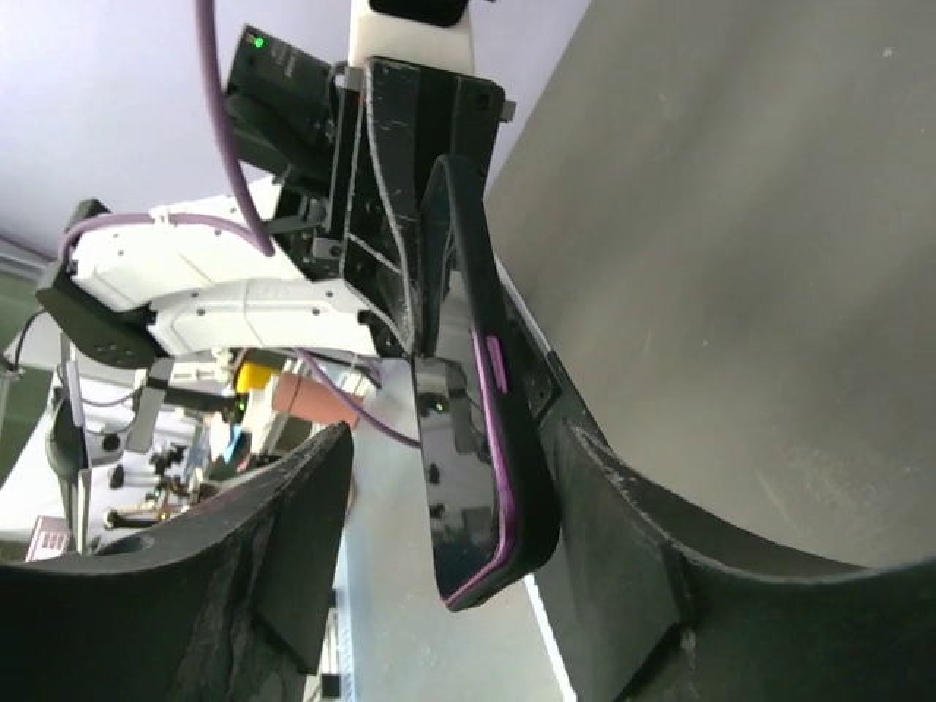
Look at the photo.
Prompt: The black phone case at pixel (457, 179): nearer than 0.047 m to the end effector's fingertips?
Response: no

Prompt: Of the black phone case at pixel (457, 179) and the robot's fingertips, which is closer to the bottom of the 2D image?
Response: the robot's fingertips

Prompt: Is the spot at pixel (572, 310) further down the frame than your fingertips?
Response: no

